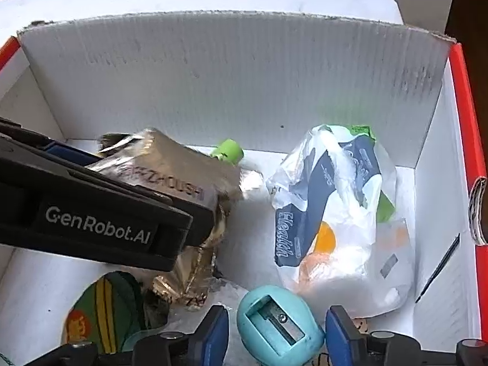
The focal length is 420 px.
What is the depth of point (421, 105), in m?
0.231
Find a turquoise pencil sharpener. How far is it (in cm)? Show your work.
Position in the image: (279, 331)
Opposite edges: (248, 292), (306, 362)
Size in pixels = sqrt((306 - 248)^2 + (362 - 292)^2) = 91 px
True size: about 3.2 cm
Depth = focal length * true size / size in pixels = 420 * 3.2 / 91 = 14.8 cm
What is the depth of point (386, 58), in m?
0.211
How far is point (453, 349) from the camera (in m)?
0.146
